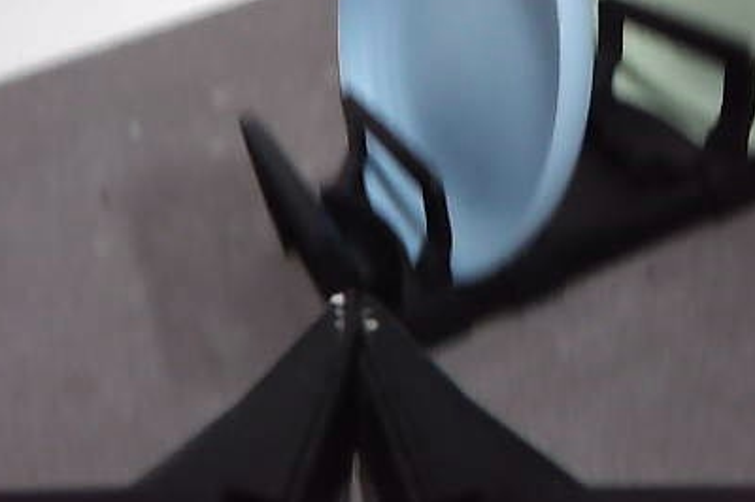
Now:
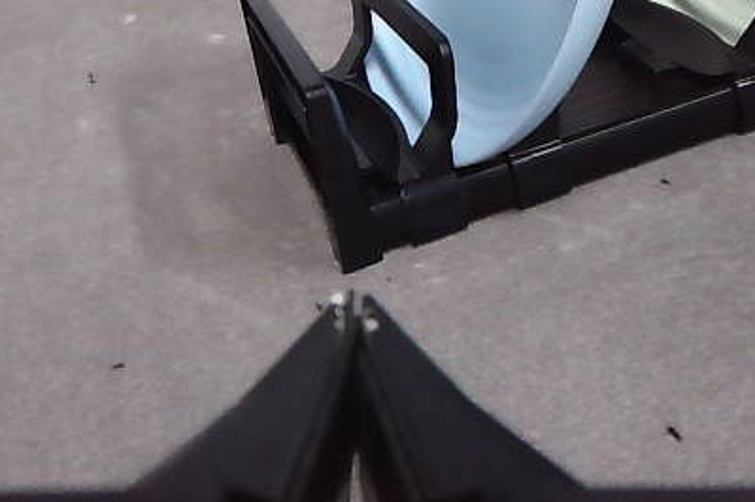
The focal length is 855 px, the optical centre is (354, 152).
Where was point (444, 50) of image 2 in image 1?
[435, 175]
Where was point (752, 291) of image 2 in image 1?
[738, 382]
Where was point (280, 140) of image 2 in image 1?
[289, 256]
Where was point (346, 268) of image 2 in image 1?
hidden
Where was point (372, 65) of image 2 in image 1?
[370, 177]
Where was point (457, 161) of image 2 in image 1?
[456, 281]
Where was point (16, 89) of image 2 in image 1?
[33, 212]
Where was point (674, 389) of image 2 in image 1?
hidden
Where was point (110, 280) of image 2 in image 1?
[139, 405]
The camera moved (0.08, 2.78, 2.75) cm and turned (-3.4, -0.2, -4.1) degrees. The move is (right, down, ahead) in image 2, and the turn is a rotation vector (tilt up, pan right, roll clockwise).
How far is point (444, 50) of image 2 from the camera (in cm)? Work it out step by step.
Same point in image 1: (435, 175)
Lens distortion: small
Without the rotation = (435, 175) rotated by (3.4, 0.2, 4.1) degrees = (438, 130)
Parallax in y = 130 − 50 = 80 px
Pixels from centre = 130 − 152 = -22 px
Depth = (focal length × move down − pixels from centre × move ahead) / parallax = (855 × 2.78 − (-22) × 2.75) / 80 = (2376.9 − (-60.5)) / 80 = 2437.4 / 80 = 30.5 cm
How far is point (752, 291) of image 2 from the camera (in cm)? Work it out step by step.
Same point in image 1: (738, 382)
Lens distortion: small
Without the rotation = (738, 382) rotated by (3.4, 0.2, 4.1) degrees = (720, 355)
Parallax in y = 355 − 291 = 64 px
Pixels from centre = 355 − 152 = 203 px
Depth = (focal length × move down − pixels from centre × move ahead) / parallax = (855 × 2.78 − 203 × 2.75) / 64 = (2376.9 − 558.25) / 64 = 1818.65 / 64 = 28.4 cm
